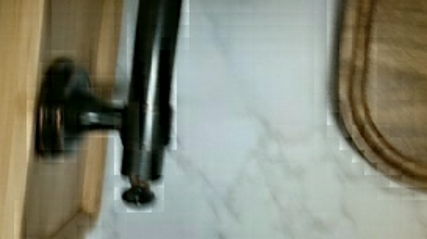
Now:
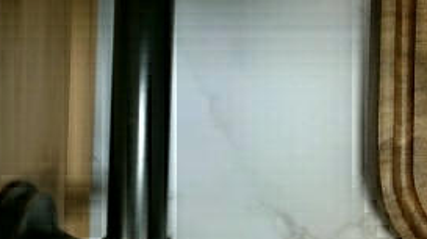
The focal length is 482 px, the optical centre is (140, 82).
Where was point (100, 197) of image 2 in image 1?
[120, 99]
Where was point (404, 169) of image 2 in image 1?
[357, 84]
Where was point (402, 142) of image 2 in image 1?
[357, 63]
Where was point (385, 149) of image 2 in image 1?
[344, 65]
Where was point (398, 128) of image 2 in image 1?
[355, 51]
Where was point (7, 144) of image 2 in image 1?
[61, 28]
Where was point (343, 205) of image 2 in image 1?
[310, 114]
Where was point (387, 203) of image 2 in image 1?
[341, 107]
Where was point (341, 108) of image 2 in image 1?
[316, 38]
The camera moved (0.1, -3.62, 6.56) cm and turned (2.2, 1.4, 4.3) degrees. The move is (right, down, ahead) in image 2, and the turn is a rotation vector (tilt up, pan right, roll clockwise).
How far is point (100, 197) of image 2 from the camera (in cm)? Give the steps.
Match in image 1: (120, 99)
Lens distortion: small
Without the rotation = (120, 99) rotated by (-2.2, -1.4, -4.3) degrees = (110, 119)
Disparity in y = 119 − 197 = -78 px
Pixels from centre = 119 − 82 = 37 px
Depth = (focal length × move down − pixels from centre × move ahead) / disparity = (482 × (-3.62) − 37 × 6.56) / (-78) = (-1744.84 − 242.72) / (-78) = -1987.56 / (-78) = 25.5 cm
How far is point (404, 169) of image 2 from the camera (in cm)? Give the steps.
Match in image 1: (357, 84)
Lens distortion: small
Without the rotation = (357, 84) rotated by (-2.2, -1.4, -4.3) degrees = (343, 87)
Disparity in y = 87 − 169 = -82 px
Pixels from centre = 87 − 82 = 5 px
Depth = (focal length × move down − pixels from centre × move ahead) / disparity = (482 × (-3.62) − 5 × 6.56) / (-82) = (-1744.84 − 32.8) / (-82) = -1777.64 / (-82) = 21.7 cm
